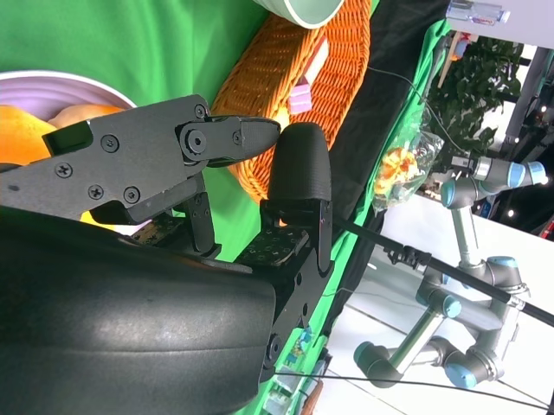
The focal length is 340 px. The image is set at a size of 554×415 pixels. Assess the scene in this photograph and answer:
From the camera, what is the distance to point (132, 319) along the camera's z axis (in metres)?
0.065

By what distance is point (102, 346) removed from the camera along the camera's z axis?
61 mm

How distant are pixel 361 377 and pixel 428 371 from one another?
0.328 m

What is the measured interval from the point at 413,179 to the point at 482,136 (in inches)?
138.73

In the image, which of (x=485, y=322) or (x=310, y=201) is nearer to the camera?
(x=310, y=201)

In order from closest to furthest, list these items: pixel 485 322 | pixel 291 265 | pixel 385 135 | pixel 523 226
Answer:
pixel 291 265 < pixel 385 135 < pixel 485 322 < pixel 523 226

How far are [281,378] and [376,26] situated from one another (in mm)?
1025

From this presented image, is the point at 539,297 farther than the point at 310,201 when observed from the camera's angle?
Yes

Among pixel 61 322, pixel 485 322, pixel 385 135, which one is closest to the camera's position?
pixel 61 322

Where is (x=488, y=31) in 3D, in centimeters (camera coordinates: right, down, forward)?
(140.3, -119.8, 226.3)

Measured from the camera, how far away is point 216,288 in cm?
8.2

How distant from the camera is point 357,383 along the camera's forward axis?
163.2 centimetres

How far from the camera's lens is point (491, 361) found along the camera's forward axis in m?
1.321

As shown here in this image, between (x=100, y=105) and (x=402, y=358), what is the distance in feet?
4.238

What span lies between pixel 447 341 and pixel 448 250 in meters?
0.470

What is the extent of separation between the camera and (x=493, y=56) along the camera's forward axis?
380.1 cm

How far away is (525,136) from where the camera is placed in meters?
4.676

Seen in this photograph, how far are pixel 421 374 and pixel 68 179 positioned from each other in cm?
168.1

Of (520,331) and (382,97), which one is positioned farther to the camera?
(520,331)

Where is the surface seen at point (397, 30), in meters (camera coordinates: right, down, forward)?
(0.346, -0.531, 1.001)

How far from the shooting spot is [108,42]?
0.748 ft

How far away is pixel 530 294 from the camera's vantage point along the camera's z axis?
142.2cm

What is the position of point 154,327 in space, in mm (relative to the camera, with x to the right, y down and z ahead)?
(-26, 24, 67)
